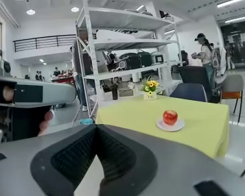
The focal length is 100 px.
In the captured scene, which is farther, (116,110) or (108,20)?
(108,20)

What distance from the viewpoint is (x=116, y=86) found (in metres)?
1.36

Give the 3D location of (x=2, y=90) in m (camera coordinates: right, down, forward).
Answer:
(-0.123, 0.000, 0.065)

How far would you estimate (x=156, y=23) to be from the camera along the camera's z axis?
1800 mm

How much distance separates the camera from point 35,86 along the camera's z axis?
87 mm

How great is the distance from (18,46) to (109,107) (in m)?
7.62

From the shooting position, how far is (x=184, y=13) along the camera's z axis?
3.14 meters

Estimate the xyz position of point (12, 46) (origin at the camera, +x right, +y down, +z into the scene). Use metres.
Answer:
(-6.588, -2.870, 3.497)

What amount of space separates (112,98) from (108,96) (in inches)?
6.76

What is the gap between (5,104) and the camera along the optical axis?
0.07m

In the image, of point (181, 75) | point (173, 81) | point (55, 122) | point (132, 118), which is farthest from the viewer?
point (173, 81)

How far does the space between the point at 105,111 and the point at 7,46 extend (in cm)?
692.3

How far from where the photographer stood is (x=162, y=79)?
102.87 inches

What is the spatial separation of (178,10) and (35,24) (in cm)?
794.2

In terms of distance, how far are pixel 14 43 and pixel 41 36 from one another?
188.0 centimetres

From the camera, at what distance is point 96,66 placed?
3.490ft

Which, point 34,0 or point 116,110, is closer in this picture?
point 116,110

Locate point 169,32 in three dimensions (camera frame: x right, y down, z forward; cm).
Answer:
(271.9, -330.4, 482.2)

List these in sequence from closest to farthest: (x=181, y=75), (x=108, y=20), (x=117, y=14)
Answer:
1. (x=117, y=14)
2. (x=108, y=20)
3. (x=181, y=75)

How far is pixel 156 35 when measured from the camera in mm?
2354

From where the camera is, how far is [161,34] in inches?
90.11

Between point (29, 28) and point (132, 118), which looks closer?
point (132, 118)

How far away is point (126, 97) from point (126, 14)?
1194mm
